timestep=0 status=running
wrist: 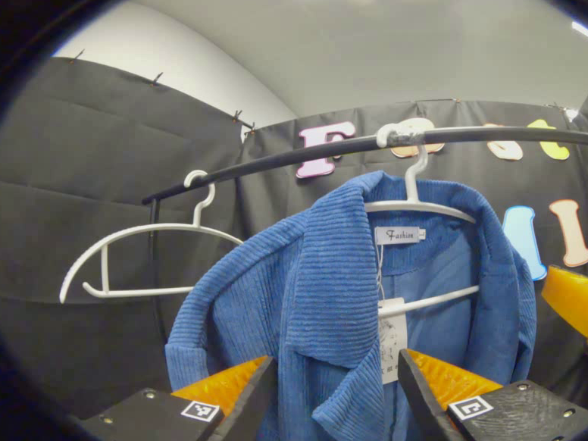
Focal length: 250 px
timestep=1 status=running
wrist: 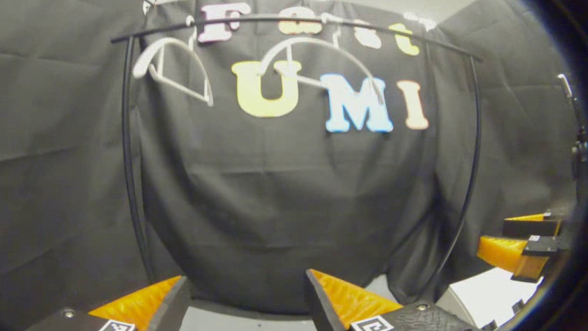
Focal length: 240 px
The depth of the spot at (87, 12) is four hundred eighty millimetres.
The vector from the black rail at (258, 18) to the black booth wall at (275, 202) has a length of eight hundred twenty-three millimetres.
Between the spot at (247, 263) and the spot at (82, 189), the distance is eight hundred forty-nine millimetres.
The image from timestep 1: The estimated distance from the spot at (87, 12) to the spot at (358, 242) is one thousand eight hundred eighty-seven millimetres.
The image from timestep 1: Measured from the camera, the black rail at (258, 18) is three hundred ninety-one millimetres away.
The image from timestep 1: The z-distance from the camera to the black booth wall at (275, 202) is one thousand twelve millimetres.
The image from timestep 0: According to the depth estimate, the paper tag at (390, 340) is one hundred seventy millimetres from the camera.
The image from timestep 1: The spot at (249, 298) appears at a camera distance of one thousand forty-six millimetres.
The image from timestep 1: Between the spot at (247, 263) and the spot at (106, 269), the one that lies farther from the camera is the spot at (247, 263).
